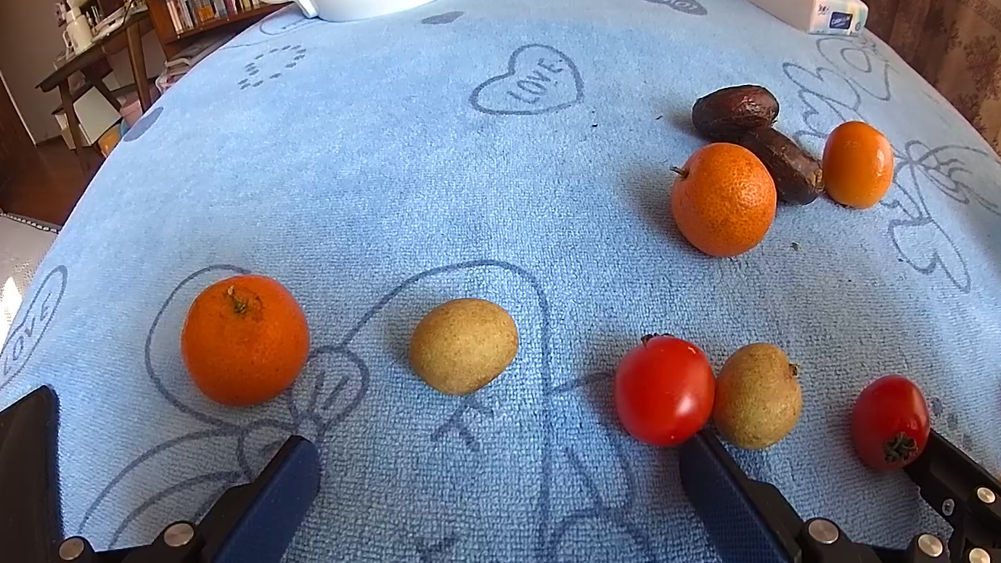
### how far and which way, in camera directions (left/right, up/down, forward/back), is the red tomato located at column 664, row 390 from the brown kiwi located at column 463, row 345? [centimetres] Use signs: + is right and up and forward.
4.8, -1.0, -0.9

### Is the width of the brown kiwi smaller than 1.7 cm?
no

